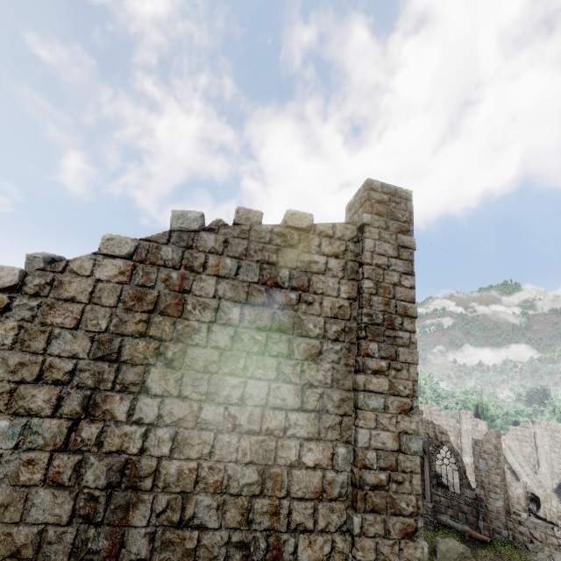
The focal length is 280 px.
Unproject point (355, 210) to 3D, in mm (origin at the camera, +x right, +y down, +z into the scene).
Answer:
(1971, -1832, 7375)

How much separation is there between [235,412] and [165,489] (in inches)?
61.8

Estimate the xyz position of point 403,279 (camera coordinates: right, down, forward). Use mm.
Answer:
(2818, -30, 6418)

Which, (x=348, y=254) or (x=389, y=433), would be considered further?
(x=348, y=254)

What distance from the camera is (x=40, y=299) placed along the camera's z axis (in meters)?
4.98

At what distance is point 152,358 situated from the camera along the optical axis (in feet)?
16.9

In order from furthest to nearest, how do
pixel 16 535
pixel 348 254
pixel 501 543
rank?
pixel 501 543 → pixel 348 254 → pixel 16 535

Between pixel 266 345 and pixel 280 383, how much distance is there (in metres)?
0.77

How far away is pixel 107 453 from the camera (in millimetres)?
4605

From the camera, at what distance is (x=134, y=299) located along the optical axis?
17.5 ft

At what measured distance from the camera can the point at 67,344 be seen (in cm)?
489

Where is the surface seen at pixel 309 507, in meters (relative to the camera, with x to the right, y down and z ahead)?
(0.52, 4.03, 4.98)

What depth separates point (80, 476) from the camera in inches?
175

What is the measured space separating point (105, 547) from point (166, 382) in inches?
95.3

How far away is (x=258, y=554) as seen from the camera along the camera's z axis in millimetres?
4621

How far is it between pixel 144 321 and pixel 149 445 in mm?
2129

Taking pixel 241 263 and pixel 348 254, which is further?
pixel 348 254

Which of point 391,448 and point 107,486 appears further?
point 391,448

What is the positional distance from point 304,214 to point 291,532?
6.16 metres

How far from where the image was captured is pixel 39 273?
509 centimetres

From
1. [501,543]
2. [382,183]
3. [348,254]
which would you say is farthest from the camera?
[501,543]

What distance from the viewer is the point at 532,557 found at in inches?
558

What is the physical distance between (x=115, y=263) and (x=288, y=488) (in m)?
5.27
